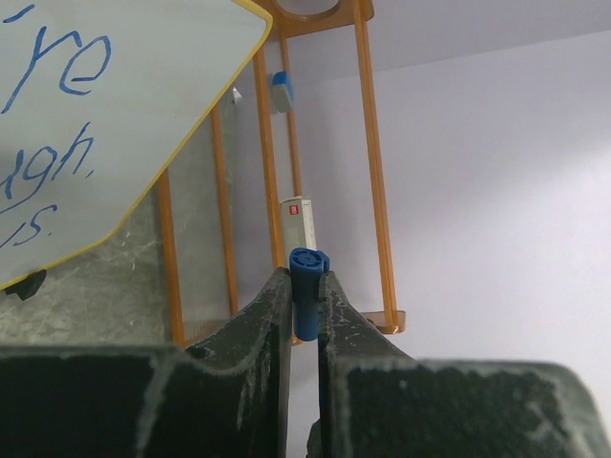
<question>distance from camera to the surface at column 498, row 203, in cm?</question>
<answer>approx. 72.0 cm</answer>
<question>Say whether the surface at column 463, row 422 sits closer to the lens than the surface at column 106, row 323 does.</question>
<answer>yes</answer>
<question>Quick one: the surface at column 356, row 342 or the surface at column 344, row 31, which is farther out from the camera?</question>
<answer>the surface at column 344, row 31</answer>
